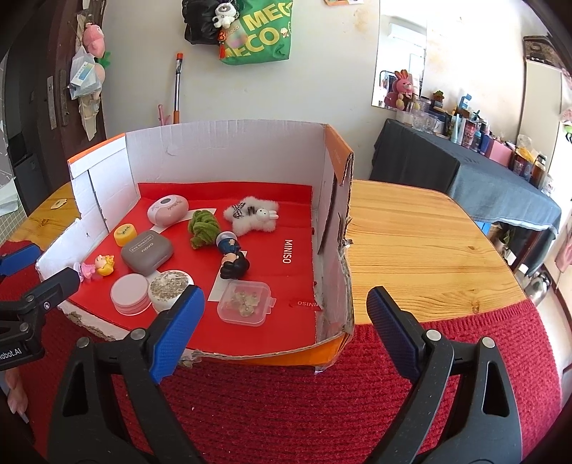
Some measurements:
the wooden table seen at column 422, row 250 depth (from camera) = 23.1 cm.
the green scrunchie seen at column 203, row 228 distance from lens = 20.0 cm.
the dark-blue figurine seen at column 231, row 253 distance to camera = 17.8 cm.
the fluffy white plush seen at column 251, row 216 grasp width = 6.1 cm.
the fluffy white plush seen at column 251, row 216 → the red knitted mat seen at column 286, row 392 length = 17.2 cm.
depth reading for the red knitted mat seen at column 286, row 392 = 11.0 cm.
